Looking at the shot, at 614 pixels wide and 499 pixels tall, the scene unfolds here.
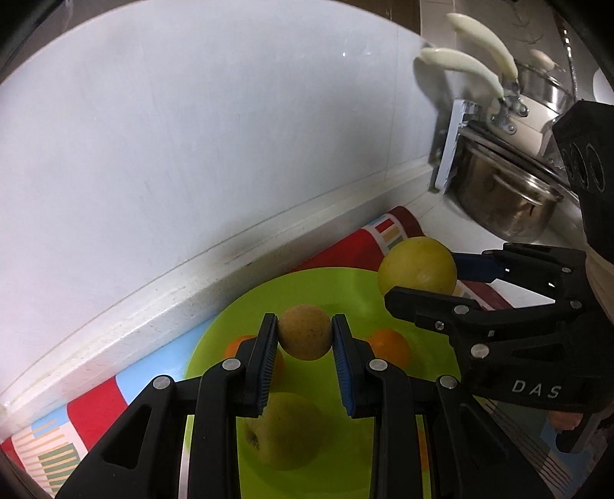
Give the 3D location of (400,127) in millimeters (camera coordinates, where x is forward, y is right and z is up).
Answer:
(234, 115, 159)

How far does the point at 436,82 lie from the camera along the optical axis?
22.3 cm

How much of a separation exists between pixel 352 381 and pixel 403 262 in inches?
3.22

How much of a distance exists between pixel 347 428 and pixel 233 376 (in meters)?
0.109

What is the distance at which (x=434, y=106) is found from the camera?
9.92 inches

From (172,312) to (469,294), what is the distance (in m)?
0.280

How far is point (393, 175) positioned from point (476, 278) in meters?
0.192

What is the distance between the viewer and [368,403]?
6.4cm

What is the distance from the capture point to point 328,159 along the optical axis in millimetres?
198

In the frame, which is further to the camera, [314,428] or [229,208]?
[229,208]

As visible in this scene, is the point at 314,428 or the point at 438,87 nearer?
the point at 314,428

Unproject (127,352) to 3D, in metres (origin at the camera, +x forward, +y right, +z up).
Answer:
(0.143, -0.145, -0.075)

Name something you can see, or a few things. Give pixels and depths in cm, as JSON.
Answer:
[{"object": "large yellow-green fruit", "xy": [284, 430], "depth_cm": 9.5}, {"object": "lime green plate", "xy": [345, 284], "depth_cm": 19.9}, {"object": "white tiled wall", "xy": [192, 134], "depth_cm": 11.4}, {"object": "small brownish round fruit", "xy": [305, 332], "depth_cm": 10.4}]

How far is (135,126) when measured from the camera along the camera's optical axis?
0.288 ft

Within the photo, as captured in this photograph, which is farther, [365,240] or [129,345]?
[365,240]

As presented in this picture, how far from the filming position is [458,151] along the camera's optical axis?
278 millimetres

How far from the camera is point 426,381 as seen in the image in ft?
0.230

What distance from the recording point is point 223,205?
15.9cm
